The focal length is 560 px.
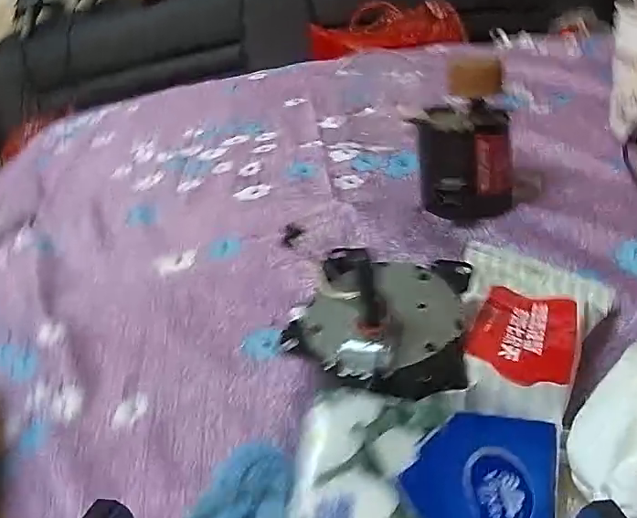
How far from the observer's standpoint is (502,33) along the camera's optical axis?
1252mm

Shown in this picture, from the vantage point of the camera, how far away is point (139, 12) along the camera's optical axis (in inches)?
54.06

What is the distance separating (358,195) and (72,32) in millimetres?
1396

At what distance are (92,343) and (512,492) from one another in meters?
0.237

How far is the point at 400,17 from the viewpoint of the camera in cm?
109.0

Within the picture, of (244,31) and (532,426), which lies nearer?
(532,426)

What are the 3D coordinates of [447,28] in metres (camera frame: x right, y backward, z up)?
(0.279, -1.175, 0.530)

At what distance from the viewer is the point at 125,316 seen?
308mm

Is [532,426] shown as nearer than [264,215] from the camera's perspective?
Yes

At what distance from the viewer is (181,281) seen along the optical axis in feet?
1.070

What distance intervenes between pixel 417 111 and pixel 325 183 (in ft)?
0.472

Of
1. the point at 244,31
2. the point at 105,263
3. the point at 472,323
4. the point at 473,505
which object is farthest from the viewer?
the point at 244,31

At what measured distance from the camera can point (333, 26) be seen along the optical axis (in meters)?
1.337

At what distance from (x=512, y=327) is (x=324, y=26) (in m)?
1.286

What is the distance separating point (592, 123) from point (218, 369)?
0.364 m

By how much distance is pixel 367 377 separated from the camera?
0.177 metres

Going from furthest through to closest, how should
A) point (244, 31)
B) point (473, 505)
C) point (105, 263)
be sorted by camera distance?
point (244, 31), point (105, 263), point (473, 505)

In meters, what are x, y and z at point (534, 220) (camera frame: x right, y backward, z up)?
(0.126, -0.315, 0.025)

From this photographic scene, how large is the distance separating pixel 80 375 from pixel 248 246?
0.416 ft

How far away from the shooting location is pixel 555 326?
8.13 inches

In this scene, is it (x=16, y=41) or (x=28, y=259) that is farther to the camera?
(x=16, y=41)

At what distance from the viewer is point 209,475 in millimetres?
211

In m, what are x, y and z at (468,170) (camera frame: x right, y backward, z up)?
(0.084, -0.309, 0.052)
